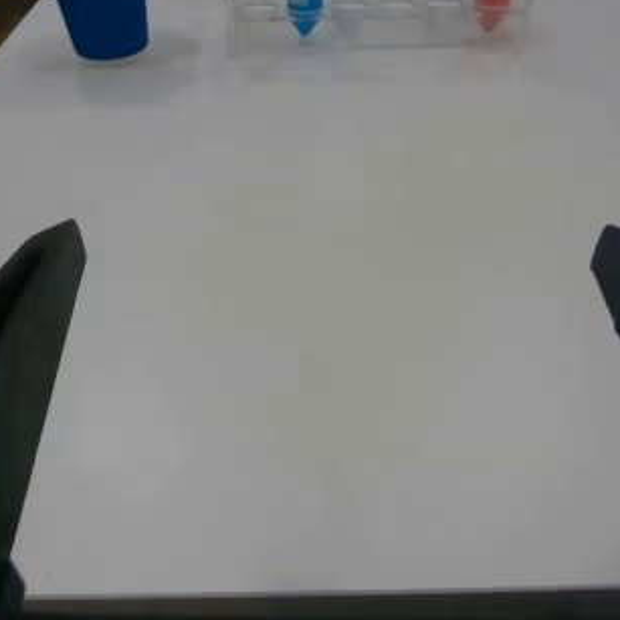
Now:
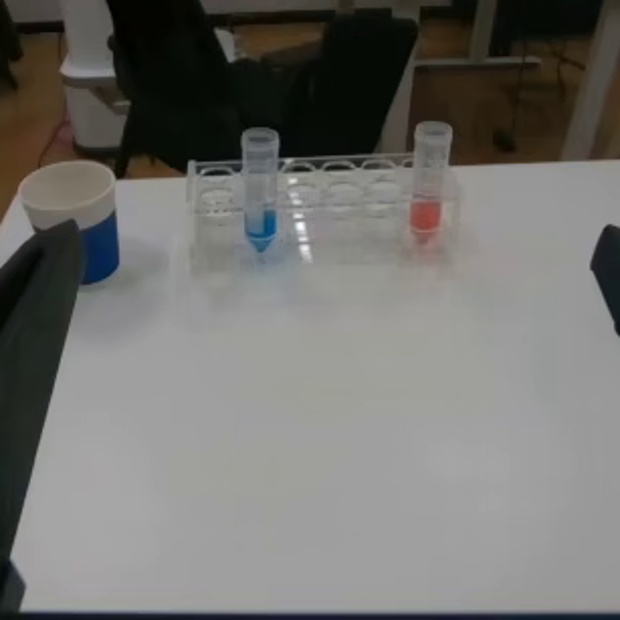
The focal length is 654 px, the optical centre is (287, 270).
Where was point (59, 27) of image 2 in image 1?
out of view
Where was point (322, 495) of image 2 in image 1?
[370, 234]
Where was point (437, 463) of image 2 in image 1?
[506, 211]
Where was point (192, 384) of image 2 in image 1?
[225, 141]
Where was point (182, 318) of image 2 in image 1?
[216, 89]
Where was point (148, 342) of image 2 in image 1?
[177, 108]
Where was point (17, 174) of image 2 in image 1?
hidden
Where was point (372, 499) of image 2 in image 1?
[429, 240]
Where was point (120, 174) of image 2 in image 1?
hidden
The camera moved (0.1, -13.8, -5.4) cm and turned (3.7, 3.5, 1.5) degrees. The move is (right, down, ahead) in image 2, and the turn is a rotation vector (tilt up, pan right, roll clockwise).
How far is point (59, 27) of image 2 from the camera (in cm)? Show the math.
Same point in image 1: out of view, so can't triangulate
Depth ~ 329.5 cm
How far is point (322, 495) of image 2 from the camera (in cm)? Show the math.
Same point in image 1: (370, 234)
Lens distortion: small
Corrected for the turn = (370, 234) rotated by (-3.7, -3.5, -1.5) degrees = (329, 275)
Shift in y = 275 - 495 = -220 px
Pixels from centre = 275 - 270 = 5 px
Depth = (focal length * move down - pixels from centre * move ahead) / shift = (654 * (-13.8) - 5 * (-5.4)) / (-220) = (-9025.2 - (-27)) / (-220) = -8998.2 / (-220) = 40.9 cm
